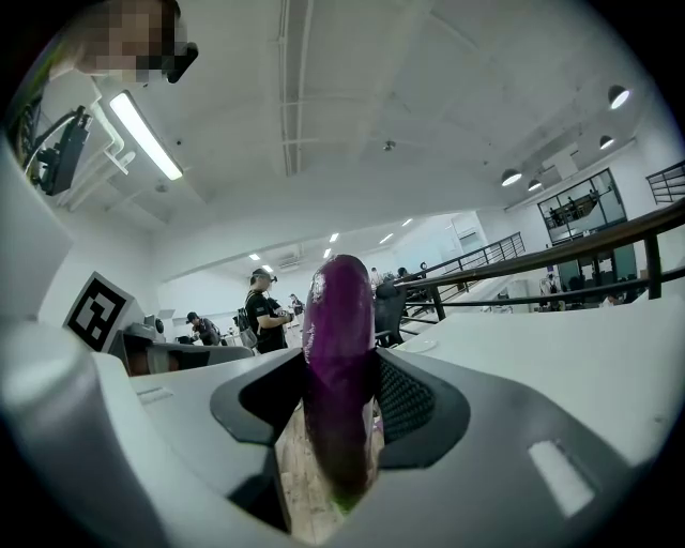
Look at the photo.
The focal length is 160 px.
How far away from the viewer does the spot at pixel column 289, row 274 sit? No need to be exact.
Somewhere near 5.3 m.
Can you tell me which is farther away, the spot at pixel column 443, row 325 or the spot at pixel column 211, row 207?
The spot at pixel column 211, row 207, it's more distant.
In this picture, how far from the camera is the spot at pixel column 223, row 164? No need to be exact.
Somewhere near 1.9 m.
Along the viewing direction, how far away is the spot at pixel column 396, row 167? No need to be exact.
It's roughly 3.1 m from the lens.
Need depth of the spot at pixel column 443, row 200 from the camera. No need to be exact.
Somewhere near 3.4 m.
What's the z-distance of the spot at pixel column 340, row 143 from the camera? No need to be exact.
Depth: 2.4 m.
